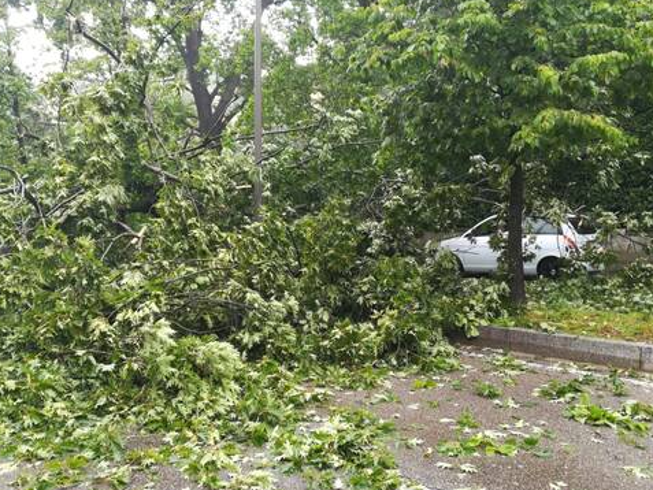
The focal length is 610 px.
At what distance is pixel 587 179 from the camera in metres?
10.2

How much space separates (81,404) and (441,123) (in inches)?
198

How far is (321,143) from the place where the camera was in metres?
9.92

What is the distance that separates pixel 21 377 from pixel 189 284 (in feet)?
5.95

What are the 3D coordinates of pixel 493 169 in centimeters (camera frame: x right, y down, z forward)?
(233, -106, 858)

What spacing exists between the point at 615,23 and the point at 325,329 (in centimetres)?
467

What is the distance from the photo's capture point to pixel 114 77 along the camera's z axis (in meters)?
7.57

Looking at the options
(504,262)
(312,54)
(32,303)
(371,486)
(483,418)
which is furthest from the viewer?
(312,54)

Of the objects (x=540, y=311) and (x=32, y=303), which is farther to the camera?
(x=540, y=311)

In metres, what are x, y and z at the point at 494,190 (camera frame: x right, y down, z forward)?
(2.43, -0.78, 8.86)

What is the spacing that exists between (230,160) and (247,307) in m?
2.54

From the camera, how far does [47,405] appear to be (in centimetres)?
485

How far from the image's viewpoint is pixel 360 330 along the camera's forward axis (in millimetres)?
6630

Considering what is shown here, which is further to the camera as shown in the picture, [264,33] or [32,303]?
[264,33]

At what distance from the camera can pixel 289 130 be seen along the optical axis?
33.7ft

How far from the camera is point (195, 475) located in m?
3.79

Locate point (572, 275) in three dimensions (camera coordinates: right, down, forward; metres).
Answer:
(4.19, 0.52, 10.50)

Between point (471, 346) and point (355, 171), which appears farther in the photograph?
point (355, 171)

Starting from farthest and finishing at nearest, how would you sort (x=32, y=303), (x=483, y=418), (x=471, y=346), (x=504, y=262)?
(x=504, y=262)
(x=471, y=346)
(x=32, y=303)
(x=483, y=418)

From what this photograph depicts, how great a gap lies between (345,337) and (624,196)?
9.34 m

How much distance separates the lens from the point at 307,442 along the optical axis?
4139mm

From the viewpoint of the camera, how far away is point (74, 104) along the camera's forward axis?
701 cm

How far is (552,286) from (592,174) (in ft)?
6.93
